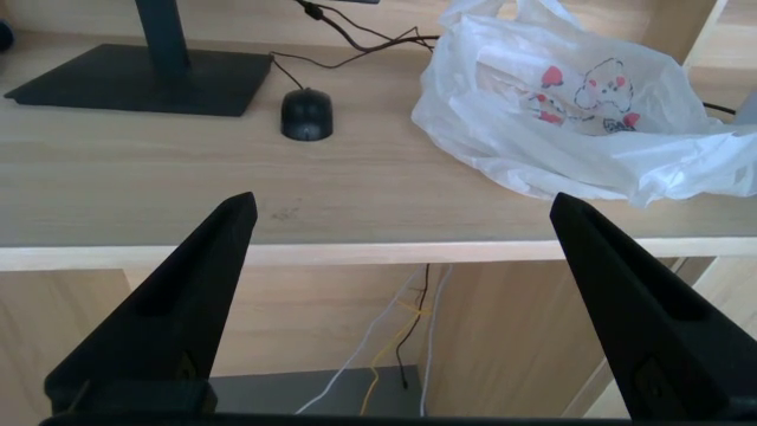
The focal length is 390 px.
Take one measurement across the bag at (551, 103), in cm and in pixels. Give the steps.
Actual span ≈ 28.2 cm
Edge pixels: (437, 46), (735, 196)
Span in pixels = sqrt((735 - 437)^2 + (196 - 46)^2) = 334 px
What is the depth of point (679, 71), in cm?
36.2
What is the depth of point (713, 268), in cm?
31.7
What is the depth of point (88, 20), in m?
0.579
